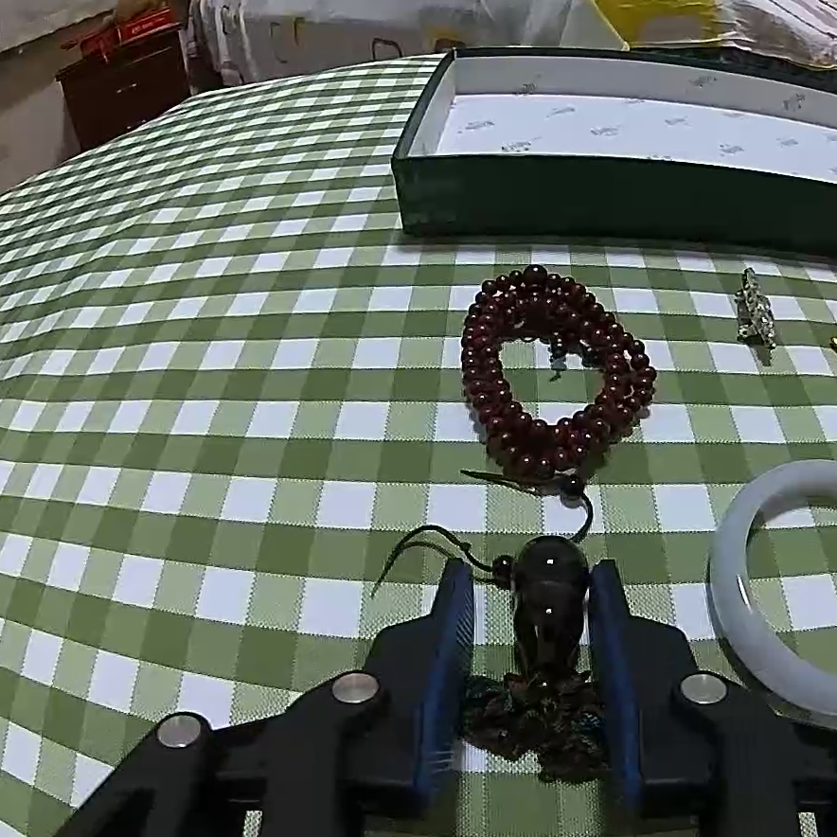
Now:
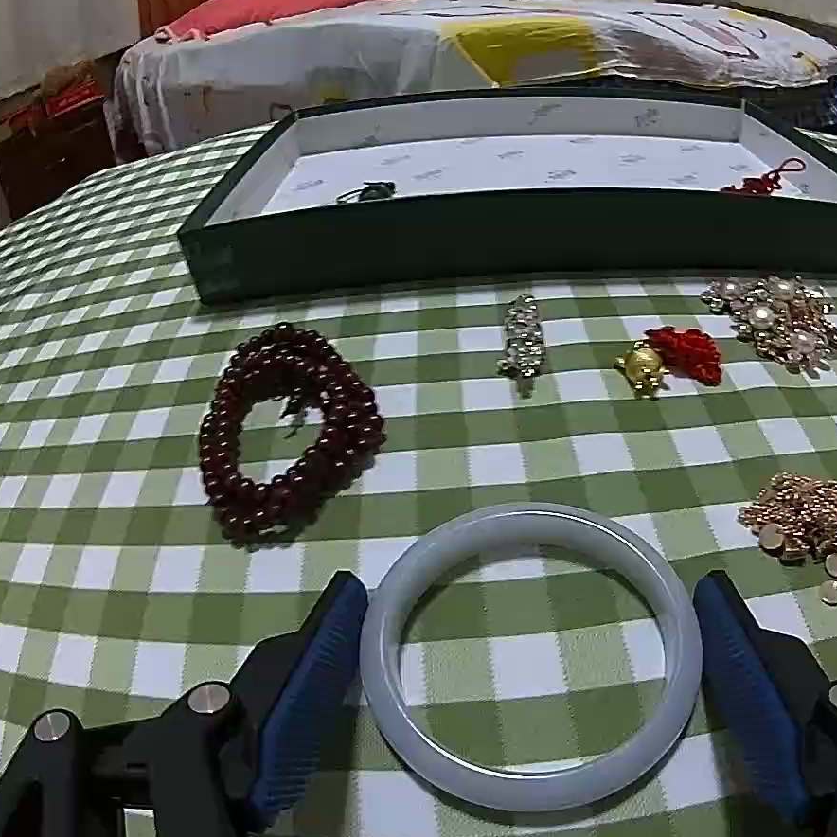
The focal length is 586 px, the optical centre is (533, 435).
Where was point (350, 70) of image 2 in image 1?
[470, 13]
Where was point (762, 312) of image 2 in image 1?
out of view
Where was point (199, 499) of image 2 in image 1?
[467, 436]
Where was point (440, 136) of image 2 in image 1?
[600, 93]
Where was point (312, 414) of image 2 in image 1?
[571, 359]
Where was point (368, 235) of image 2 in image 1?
[600, 189]
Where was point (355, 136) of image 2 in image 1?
[512, 82]
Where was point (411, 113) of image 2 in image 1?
[571, 66]
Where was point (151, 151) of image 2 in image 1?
[233, 78]
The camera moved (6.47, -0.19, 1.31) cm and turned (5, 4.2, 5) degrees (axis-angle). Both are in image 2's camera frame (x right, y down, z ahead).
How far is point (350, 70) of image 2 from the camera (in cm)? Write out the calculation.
Match in image 1: (470, 13)
Lens distortion: too large to triangulate
Depth: about 60.6 cm
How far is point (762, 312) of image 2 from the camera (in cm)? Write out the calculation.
Match in image 1: out of view, so can't triangulate
Depth: about 19.9 cm
